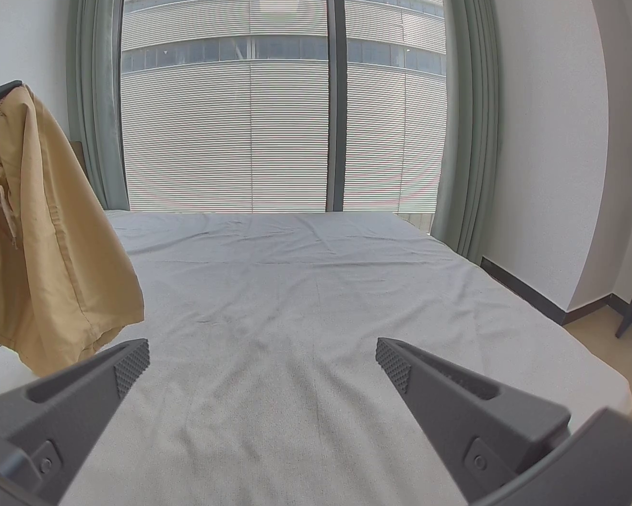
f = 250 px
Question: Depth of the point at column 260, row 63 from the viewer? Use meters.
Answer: 1.216 m from the camera.

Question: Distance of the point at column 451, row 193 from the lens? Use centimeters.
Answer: About 151.6 cm from the camera.

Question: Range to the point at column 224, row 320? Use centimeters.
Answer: It's 54.2 cm away.

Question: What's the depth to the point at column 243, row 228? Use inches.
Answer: 44.7 in from the camera.

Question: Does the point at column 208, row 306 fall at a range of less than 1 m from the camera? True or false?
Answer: true

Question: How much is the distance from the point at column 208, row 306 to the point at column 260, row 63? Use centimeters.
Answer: About 143.3 cm apart.

